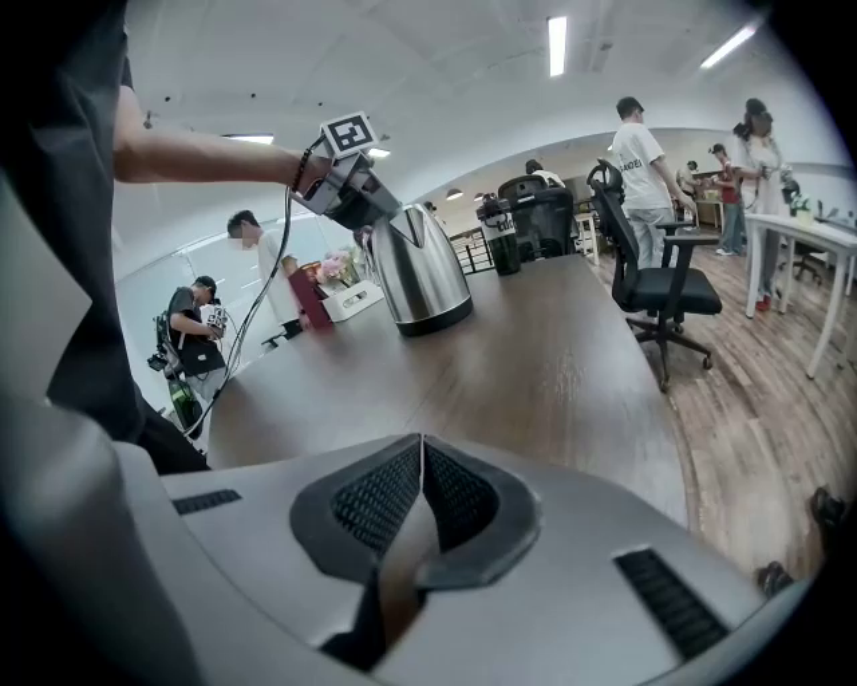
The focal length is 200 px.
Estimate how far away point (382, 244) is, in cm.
30.1
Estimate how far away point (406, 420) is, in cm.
17.5
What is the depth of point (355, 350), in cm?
40.2
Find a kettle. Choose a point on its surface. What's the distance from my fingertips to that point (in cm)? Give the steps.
Where the fingertips would meet: at (413, 433), depth: about 10.7 cm
Kettle: at (423, 284), depth: about 30.1 cm
Forward = object depth - fingertip depth = 30.1 - 10.7 = 19.4 cm
Right of the fingertips: about 0.4 cm
Down from the fingertips: about -13.5 cm
Total distance = sqrt(forward^2 + right^2 + down^2) = sqrt(19.4^2 + 0.4^2 + (-13.5)^2) = 23.6 cm
